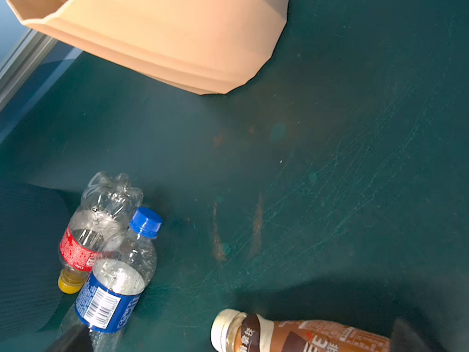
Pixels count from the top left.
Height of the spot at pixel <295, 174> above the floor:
0.00 m
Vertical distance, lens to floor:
0.26 m
